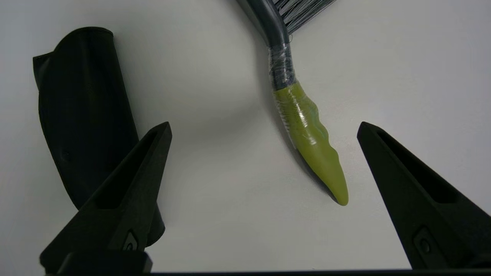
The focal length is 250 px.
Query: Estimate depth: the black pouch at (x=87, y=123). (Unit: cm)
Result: Around 18.0cm.
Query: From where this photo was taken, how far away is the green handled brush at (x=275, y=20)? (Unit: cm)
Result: Around 16.3cm.
